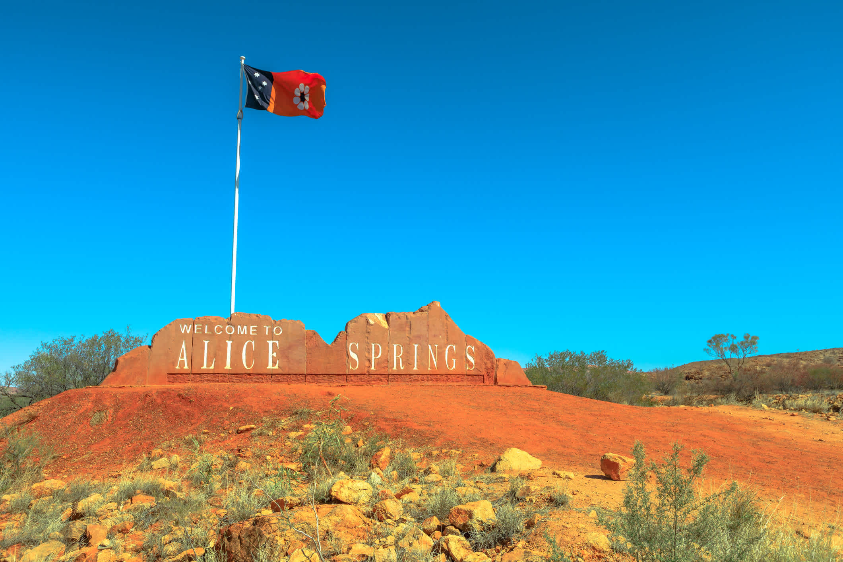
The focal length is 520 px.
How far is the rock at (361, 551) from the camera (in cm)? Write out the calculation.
Endpoints: (348, 552), (374, 552)
Physical span: about 21.4 cm
Span in pixels = 374 - 348 = 26 px
Depth = focal length * physical span / span in pixels = 520 * 21.4 / 26 = 428.0 cm
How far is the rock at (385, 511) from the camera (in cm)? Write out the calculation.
Endpoints: (372, 510), (403, 510)
Physical span: about 30.3 cm
Span in pixels = 403 - 372 = 31 px
Depth = focal length * physical span / span in pixels = 520 * 30.3 / 31 = 508.3 cm
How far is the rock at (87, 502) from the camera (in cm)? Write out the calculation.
Endpoints: (75, 511), (100, 494)
Physical span: about 35.7 cm
Span in pixels = sqrt((100 - 75)^2 + (511 - 494)^2) = 30 px
Depth = focal length * physical span / span in pixels = 520 * 35.7 / 30 = 618.8 cm
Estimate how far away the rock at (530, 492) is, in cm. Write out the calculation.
Endpoints: (515, 493), (541, 488)
Physical span: about 29.3 cm
Span in pixels = sqrt((541 - 515)^2 + (493 - 488)^2) = 26 px
Depth = focal length * physical span / span in pixels = 520 * 29.3 / 26 = 586.0 cm
